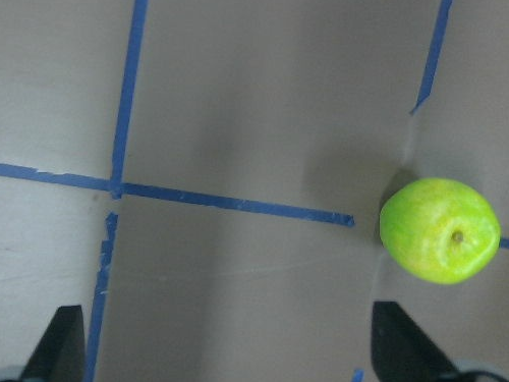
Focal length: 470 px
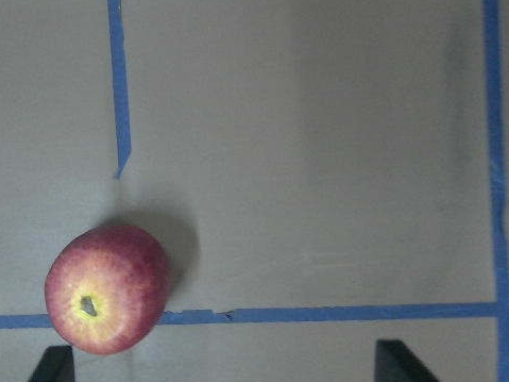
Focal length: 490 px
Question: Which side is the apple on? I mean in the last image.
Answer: left

